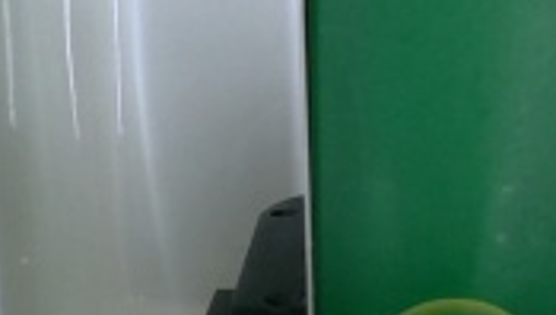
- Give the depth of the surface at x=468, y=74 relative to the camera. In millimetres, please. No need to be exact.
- About 64 millimetres
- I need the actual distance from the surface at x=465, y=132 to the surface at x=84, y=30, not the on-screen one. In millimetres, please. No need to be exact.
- About 232 millimetres
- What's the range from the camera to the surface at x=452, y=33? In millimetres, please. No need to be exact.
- About 63 millimetres
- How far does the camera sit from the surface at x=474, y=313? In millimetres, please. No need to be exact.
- About 66 millimetres
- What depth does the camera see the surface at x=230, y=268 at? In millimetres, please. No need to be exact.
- About 276 millimetres
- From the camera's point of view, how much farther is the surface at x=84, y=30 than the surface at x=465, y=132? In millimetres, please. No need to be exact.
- About 209 millimetres
